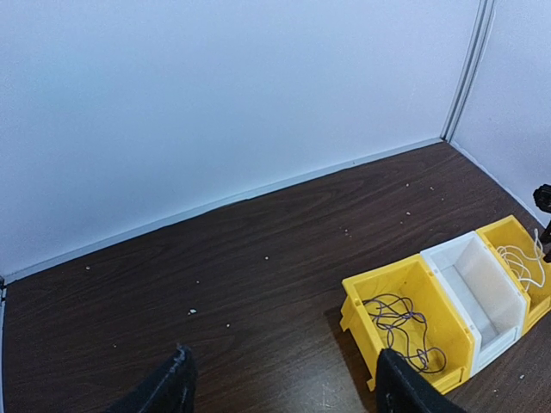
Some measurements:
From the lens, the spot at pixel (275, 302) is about 39 cm away.
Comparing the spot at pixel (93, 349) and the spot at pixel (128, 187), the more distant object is the spot at pixel (128, 187).
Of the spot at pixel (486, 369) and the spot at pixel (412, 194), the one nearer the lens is the spot at pixel (486, 369).
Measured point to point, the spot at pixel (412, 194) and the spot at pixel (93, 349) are 63 cm apart.
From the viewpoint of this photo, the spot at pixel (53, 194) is 37 cm away.
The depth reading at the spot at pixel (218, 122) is 44 cm.
